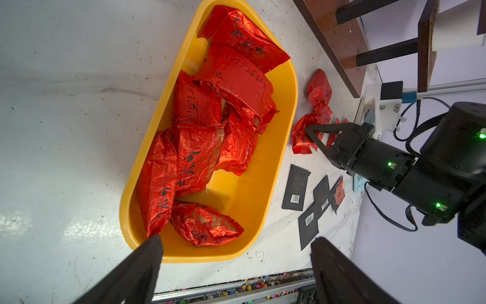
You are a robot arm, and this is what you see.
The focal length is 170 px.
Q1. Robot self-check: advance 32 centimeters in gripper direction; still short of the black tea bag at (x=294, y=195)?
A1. No

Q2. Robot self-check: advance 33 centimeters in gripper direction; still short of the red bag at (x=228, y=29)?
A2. No

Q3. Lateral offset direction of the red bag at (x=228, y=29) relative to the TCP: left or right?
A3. Left

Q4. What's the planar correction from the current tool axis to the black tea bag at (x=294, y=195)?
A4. 12.2 centimeters to the right, 16.3 centimeters down

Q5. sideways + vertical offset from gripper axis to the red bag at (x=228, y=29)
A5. 1.1 centimeters to the left, 11.4 centimeters up

